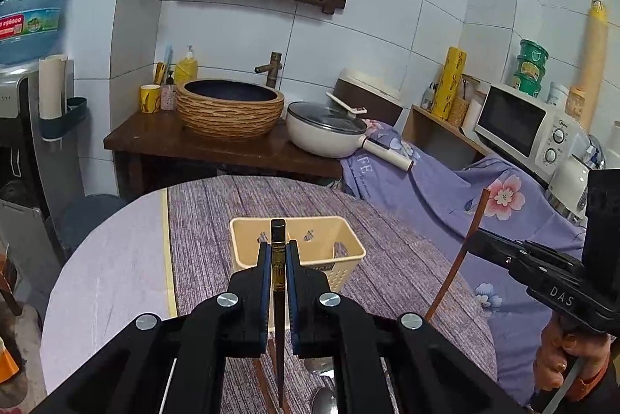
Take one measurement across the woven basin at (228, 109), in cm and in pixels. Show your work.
Actual size: about 34.4 cm
Edge pixels: (176, 105), (281, 113)
Apparent size = sqrt((281 - 176)^2 + (113 - 105)^2) = 105 px
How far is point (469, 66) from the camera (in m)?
0.986
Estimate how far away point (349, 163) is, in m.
0.869
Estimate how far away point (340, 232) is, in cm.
32.3
